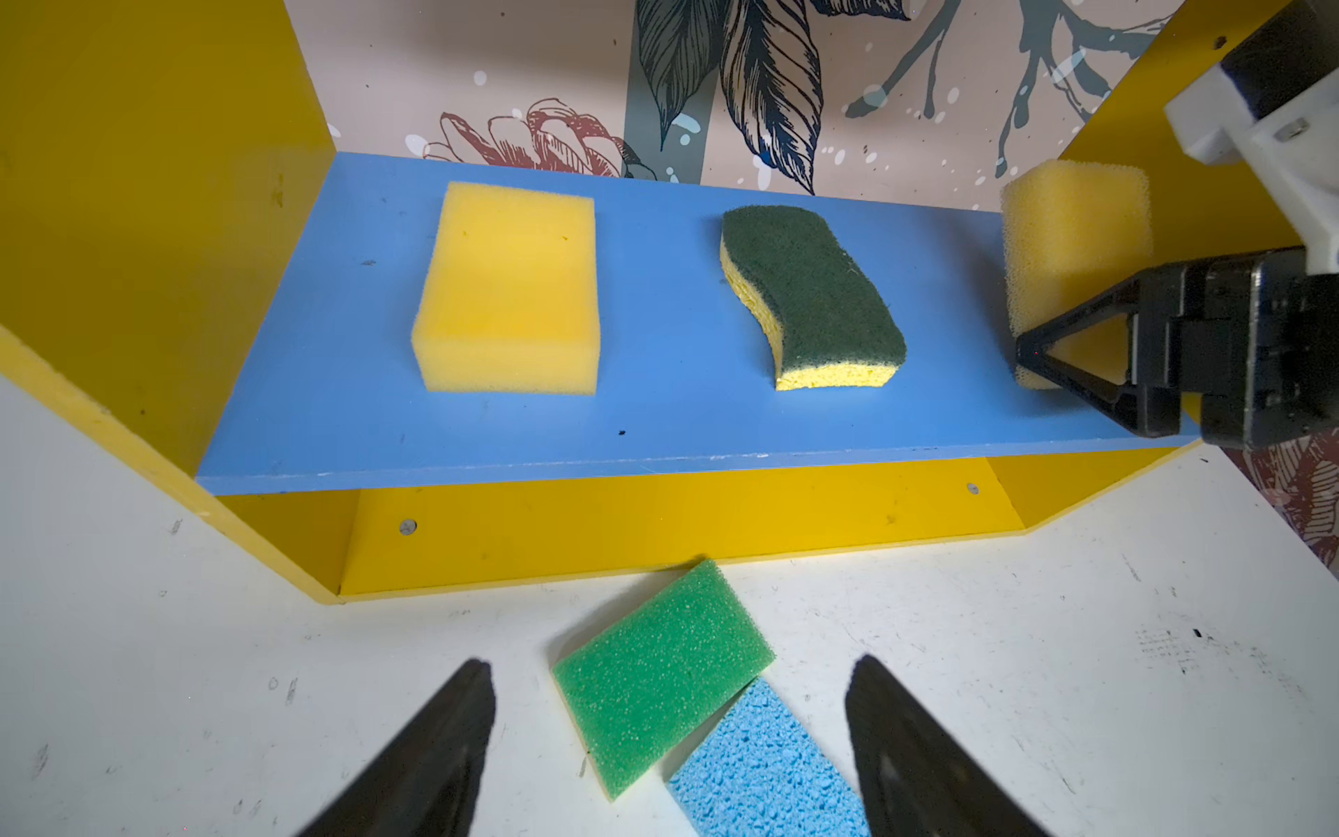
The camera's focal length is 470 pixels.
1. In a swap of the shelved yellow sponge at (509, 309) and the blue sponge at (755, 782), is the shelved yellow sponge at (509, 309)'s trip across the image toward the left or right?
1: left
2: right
2
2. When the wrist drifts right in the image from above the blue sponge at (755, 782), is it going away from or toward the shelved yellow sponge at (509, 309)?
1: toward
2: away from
2
